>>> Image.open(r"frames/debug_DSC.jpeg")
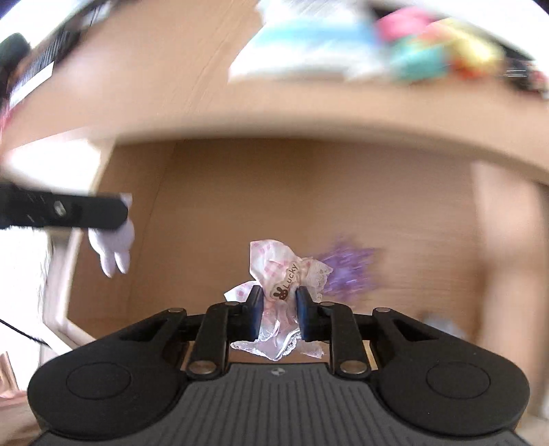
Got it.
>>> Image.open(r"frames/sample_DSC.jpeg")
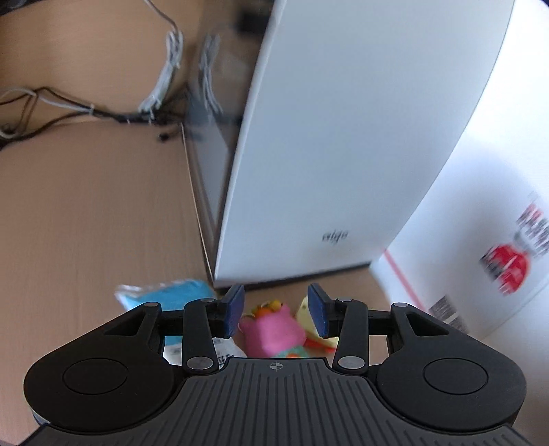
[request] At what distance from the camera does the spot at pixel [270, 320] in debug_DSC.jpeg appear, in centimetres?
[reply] 12.8 centimetres.
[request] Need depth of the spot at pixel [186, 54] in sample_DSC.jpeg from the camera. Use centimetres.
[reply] 39.5 centimetres from the camera.
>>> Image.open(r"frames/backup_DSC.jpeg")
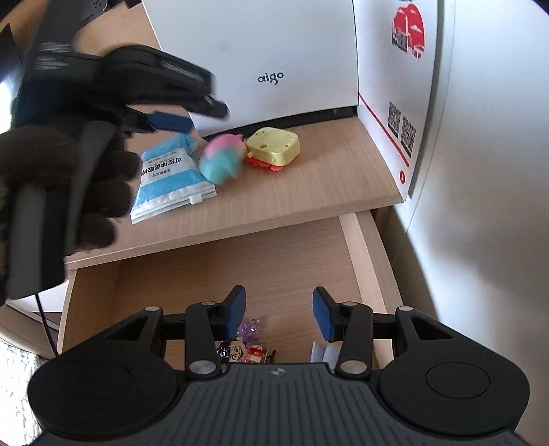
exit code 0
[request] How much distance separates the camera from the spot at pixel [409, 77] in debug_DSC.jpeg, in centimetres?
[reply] It's roughly 11.7 centimetres from the lens.
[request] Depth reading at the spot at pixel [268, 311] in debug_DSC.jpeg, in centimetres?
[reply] About 12.9 centimetres.
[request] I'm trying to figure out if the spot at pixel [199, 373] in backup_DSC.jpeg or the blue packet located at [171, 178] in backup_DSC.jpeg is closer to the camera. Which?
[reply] The spot at pixel [199, 373] in backup_DSC.jpeg is closer to the camera.
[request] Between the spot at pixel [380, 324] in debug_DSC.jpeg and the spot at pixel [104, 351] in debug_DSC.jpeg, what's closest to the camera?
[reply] It's the spot at pixel [104, 351] in debug_DSC.jpeg.
